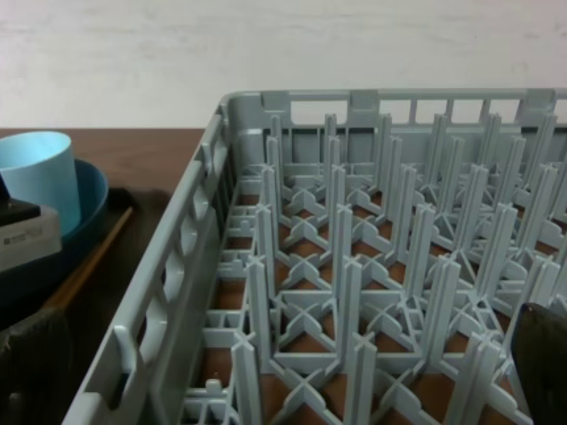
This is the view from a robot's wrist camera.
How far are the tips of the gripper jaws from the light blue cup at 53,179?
Estimated at 13.0 inches.

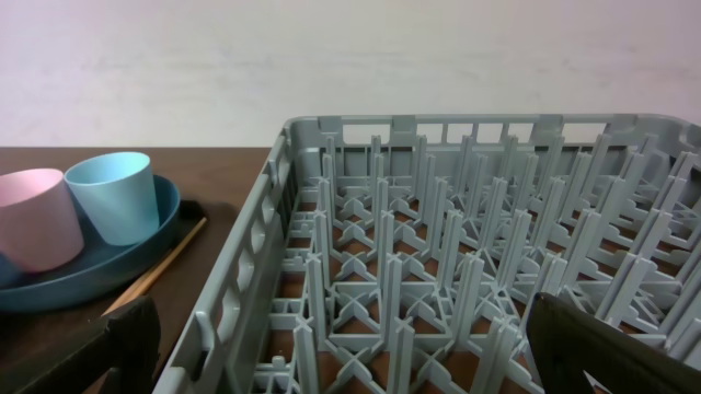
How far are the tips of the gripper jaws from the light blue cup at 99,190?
Estimated at 13.1 inches.

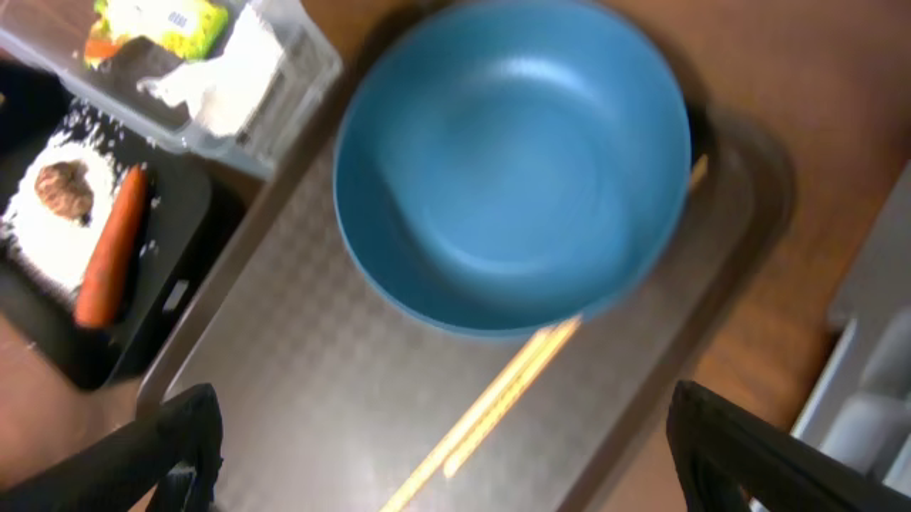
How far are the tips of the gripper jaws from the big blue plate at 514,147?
Estimated at 9.4 inches.

